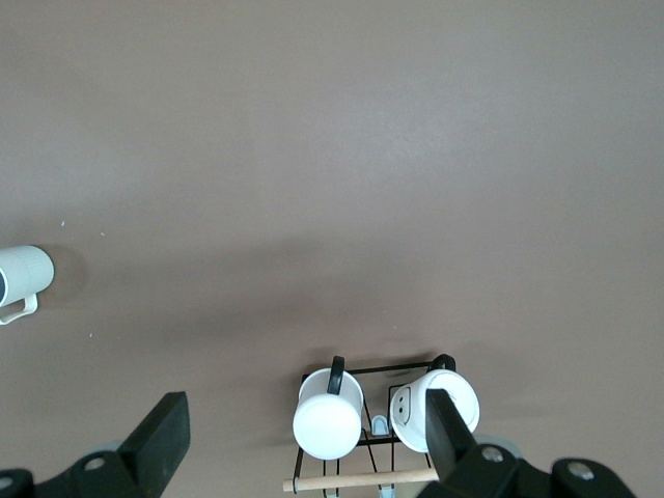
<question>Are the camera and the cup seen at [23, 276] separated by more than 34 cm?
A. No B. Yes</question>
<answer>B. Yes</answer>
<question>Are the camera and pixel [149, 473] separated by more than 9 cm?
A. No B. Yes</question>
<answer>B. Yes</answer>
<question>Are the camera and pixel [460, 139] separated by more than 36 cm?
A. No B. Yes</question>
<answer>B. Yes</answer>
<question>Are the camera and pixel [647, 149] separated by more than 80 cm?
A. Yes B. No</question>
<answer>B. No</answer>
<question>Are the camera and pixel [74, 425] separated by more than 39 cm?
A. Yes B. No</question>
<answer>A. Yes</answer>
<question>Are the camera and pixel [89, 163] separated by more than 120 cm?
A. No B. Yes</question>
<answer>A. No</answer>
